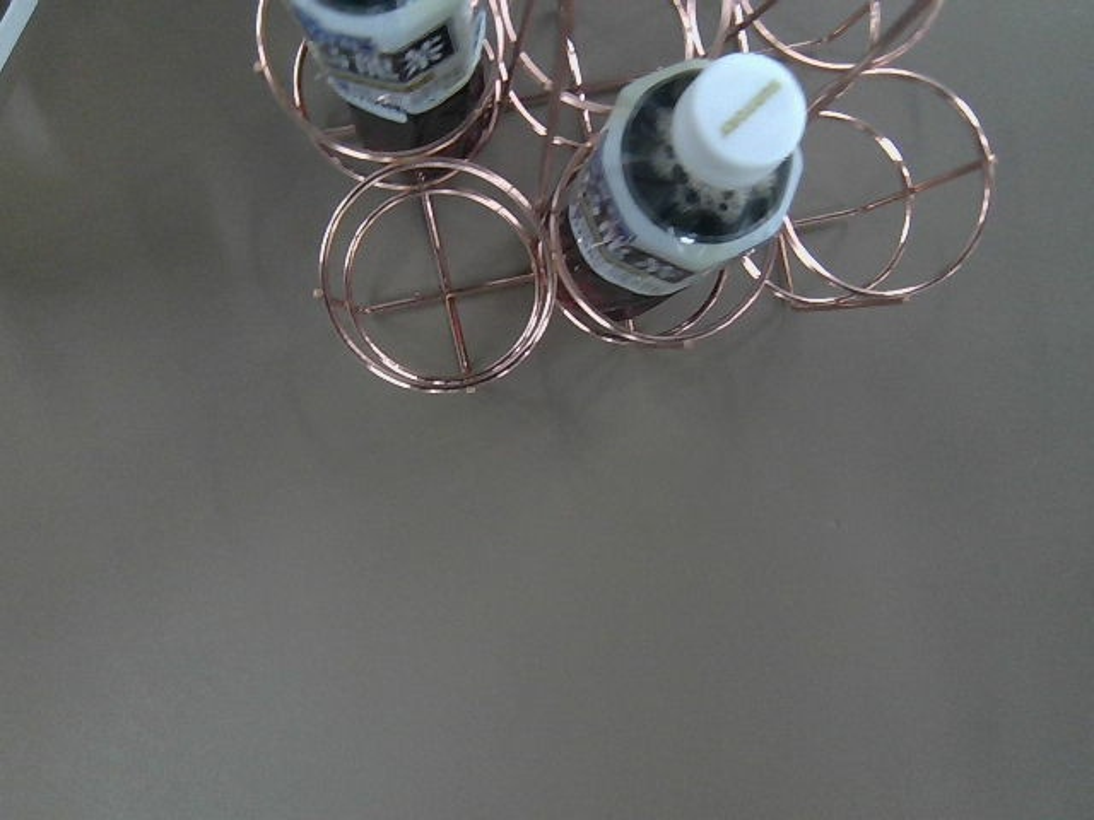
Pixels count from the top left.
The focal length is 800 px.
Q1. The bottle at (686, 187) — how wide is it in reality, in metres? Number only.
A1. 0.064

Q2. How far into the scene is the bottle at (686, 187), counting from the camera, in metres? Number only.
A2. 0.240

